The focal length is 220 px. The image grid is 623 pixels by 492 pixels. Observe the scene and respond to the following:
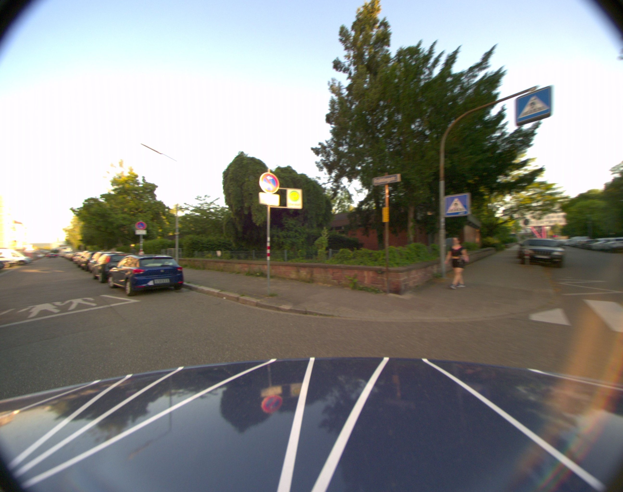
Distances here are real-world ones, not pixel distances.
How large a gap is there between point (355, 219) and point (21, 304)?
49.3 ft

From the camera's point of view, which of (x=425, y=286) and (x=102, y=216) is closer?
(x=425, y=286)

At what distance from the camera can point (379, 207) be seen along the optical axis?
13324mm

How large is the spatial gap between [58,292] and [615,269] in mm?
27740

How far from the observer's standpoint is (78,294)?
28.4 ft

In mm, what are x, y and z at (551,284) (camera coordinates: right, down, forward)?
(9464, 1413, 8660)

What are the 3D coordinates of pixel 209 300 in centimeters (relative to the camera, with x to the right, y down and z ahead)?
(-352, 176, 745)

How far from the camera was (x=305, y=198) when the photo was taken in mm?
11260

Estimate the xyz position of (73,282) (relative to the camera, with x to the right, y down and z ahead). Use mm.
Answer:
(-13483, 1908, 12343)

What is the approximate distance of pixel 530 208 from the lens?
29772 mm

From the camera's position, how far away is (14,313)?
6.46 meters

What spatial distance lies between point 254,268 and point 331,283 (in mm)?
4592

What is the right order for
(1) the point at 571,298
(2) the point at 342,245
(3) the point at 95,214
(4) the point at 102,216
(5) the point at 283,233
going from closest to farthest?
(1) the point at 571,298 → (5) the point at 283,233 → (2) the point at 342,245 → (3) the point at 95,214 → (4) the point at 102,216

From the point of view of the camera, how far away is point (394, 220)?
53.8ft

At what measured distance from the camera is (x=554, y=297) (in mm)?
6609

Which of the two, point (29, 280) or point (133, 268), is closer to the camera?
point (133, 268)

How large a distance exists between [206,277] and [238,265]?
193 centimetres

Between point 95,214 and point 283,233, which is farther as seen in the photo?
point 95,214

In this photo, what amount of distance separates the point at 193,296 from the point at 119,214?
1429 inches

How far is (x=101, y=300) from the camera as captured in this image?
7.65 m

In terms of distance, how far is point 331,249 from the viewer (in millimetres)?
18220

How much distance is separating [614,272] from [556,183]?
28502 millimetres

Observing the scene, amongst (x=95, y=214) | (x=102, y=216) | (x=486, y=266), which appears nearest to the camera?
(x=486, y=266)
